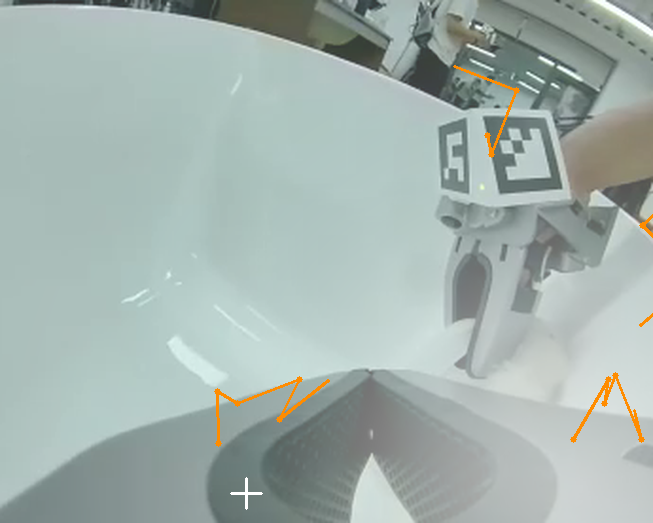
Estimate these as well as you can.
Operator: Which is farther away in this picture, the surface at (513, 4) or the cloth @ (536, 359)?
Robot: The surface at (513, 4).
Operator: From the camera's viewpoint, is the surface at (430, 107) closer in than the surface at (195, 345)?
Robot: Yes.
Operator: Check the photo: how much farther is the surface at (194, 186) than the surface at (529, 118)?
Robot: Roughly 35.0 cm.
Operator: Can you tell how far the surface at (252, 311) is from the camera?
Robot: Roughly 51.5 cm.
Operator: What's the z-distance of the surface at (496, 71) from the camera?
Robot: Roughly 367.6 cm.
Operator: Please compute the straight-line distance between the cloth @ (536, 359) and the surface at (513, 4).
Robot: Roughly 588.6 cm.
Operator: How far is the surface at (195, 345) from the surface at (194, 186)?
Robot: Roughly 27.7 cm.
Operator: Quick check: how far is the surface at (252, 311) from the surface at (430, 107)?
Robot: Roughly 44.9 cm.
